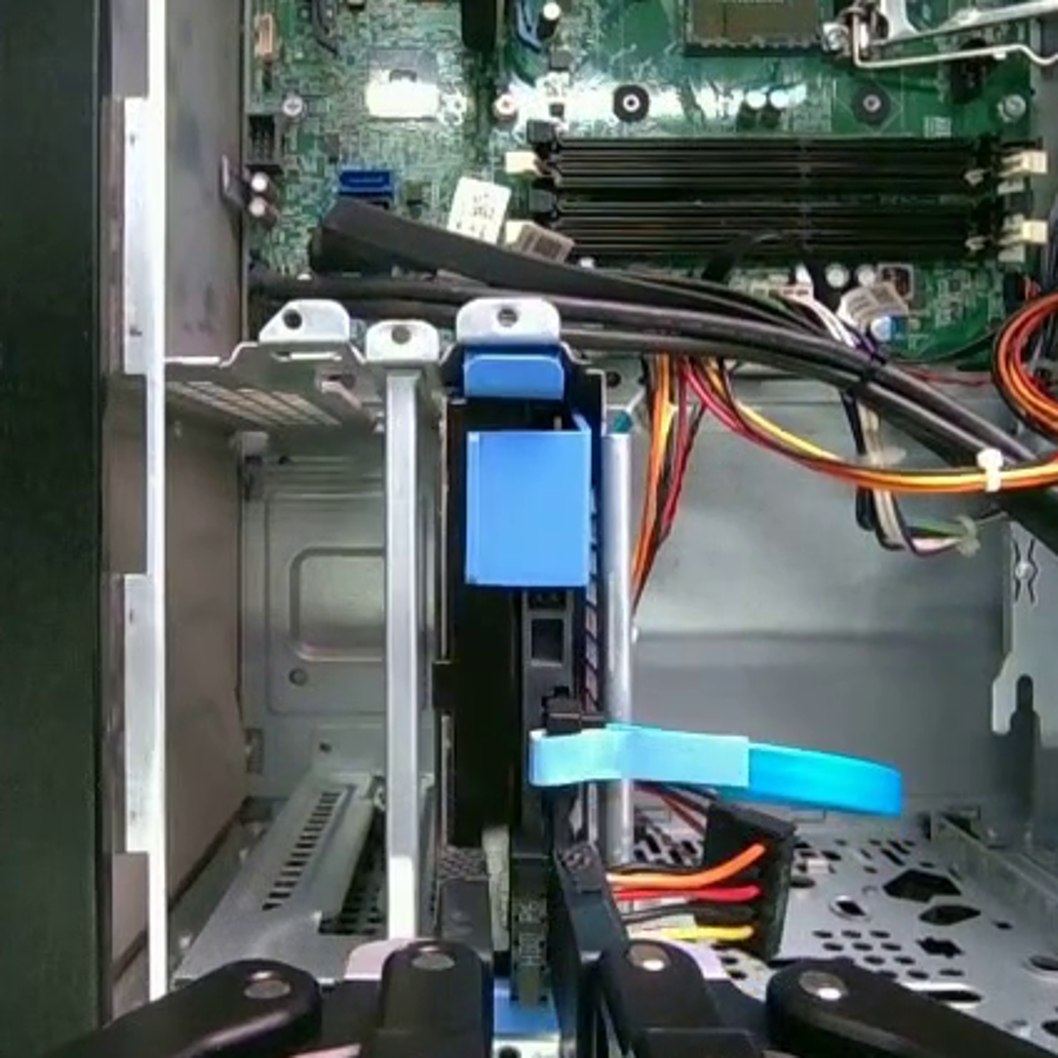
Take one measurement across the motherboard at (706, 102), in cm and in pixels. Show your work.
Real size: about 23.7 cm
Edges: (250, 40), (1012, 144)
Apparent size = sqrt((1012 - 250)^2 + (144 - 40)^2) = 769 px
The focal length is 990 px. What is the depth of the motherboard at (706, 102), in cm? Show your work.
Distance from the camera = focal length * real size / apparent size = 990 * 23.7 / 769 = 30.5 cm
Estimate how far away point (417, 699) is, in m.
0.170
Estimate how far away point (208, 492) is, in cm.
27.9
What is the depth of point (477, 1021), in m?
0.095
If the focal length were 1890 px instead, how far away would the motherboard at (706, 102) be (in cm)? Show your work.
Distance from the camera = focal length * real size / apparent size = 1890 * 23.7 / 769 = 58.2 cm
